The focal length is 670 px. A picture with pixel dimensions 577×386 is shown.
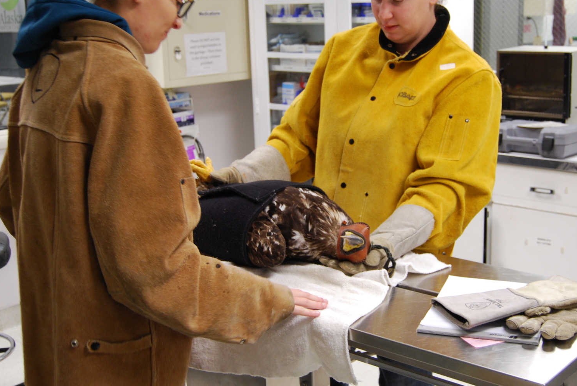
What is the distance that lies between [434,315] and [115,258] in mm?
669

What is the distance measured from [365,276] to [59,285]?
26.7 inches

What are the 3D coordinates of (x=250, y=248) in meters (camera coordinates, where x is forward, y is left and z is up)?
(1.47, 0.08, -0.12)

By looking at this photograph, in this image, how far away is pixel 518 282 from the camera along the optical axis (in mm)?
1546

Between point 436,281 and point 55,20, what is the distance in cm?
101

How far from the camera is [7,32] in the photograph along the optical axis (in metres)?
3.70

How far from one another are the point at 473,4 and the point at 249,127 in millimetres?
1793

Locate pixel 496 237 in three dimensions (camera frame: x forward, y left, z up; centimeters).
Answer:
(325, -102, -22)

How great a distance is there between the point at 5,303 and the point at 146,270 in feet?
9.70

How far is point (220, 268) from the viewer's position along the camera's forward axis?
1.17m

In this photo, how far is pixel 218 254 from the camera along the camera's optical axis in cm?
151

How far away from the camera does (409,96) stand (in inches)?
68.3

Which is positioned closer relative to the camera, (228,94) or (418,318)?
(418,318)

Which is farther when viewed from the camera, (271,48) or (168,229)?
(271,48)

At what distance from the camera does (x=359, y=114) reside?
5.96 feet

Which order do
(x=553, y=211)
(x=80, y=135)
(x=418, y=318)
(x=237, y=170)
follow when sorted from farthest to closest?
(x=553, y=211) → (x=237, y=170) → (x=418, y=318) → (x=80, y=135)

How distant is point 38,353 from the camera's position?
4.13 ft

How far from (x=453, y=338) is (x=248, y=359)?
45cm

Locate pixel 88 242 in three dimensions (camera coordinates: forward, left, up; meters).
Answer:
(1.09, 0.32, -0.08)

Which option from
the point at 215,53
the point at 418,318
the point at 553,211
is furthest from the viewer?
the point at 215,53

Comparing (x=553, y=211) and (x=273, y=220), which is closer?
(x=273, y=220)

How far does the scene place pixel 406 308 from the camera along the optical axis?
1.44m

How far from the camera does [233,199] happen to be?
151 centimetres
